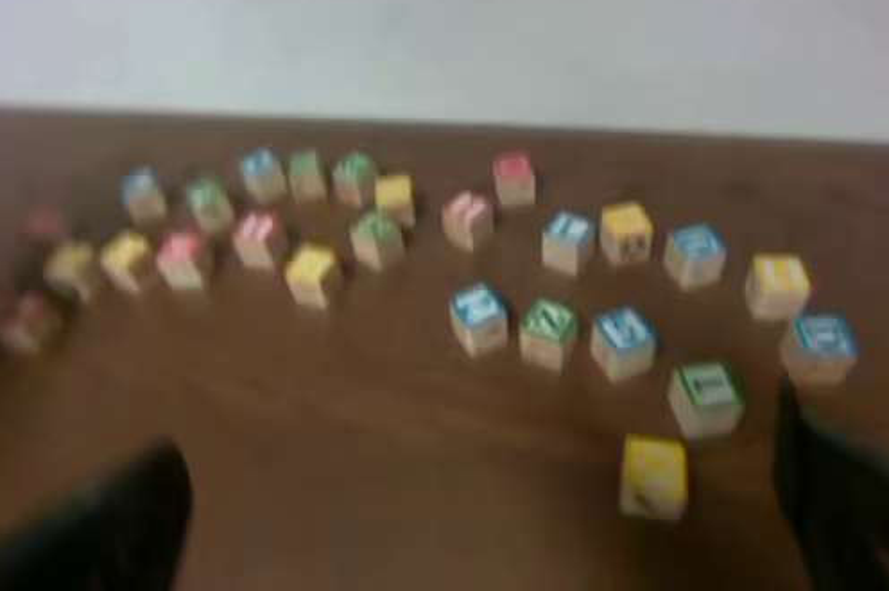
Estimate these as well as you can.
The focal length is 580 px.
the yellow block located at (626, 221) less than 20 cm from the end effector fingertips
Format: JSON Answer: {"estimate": false}
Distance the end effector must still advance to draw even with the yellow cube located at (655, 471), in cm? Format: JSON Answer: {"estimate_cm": 16.4}
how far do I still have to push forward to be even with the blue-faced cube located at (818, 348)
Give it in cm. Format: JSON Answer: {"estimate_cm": 22.8}
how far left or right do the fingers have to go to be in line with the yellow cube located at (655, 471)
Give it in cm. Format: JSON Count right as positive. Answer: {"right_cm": 9.8}
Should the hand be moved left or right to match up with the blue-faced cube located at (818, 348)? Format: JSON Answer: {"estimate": "right"}
